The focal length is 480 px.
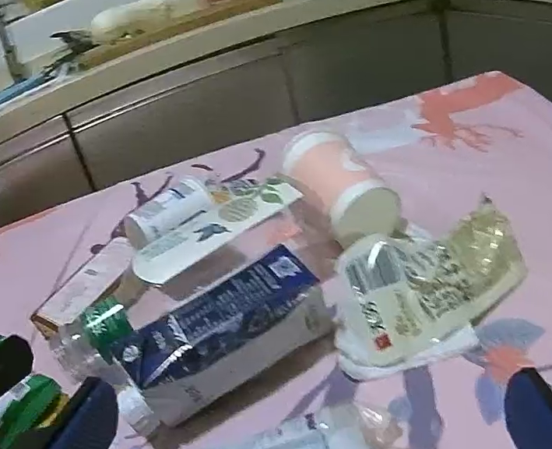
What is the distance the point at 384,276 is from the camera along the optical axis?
0.274 meters

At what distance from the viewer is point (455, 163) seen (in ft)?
1.359

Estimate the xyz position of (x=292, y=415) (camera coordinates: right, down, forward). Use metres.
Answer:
(0.008, 0.104, 0.245)

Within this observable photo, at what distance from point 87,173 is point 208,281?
544mm

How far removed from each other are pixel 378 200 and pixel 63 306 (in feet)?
0.815

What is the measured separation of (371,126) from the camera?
526 millimetres

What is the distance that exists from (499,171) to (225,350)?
0.285 m

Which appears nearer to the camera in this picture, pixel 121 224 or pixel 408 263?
pixel 408 263

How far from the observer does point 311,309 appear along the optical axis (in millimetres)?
261

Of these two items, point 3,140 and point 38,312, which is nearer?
point 38,312

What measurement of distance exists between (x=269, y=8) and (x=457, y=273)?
67.0cm

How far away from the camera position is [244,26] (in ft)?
2.463

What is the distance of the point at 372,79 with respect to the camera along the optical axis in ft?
2.947

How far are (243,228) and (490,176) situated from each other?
0.227m

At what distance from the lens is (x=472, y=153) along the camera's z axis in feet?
1.381

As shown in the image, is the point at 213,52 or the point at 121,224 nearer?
the point at 121,224

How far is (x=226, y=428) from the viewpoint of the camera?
0.816 ft

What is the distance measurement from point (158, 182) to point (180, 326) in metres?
0.335

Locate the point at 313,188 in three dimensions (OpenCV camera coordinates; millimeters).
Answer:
(26, -25, 330)

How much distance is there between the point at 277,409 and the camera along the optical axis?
252 millimetres

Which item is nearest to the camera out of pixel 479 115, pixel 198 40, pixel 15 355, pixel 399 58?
pixel 15 355

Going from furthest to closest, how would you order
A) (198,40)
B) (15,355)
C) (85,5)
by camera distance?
(85,5), (198,40), (15,355)

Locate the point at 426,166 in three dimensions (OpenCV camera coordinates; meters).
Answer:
(0.138, -0.054, 0.422)
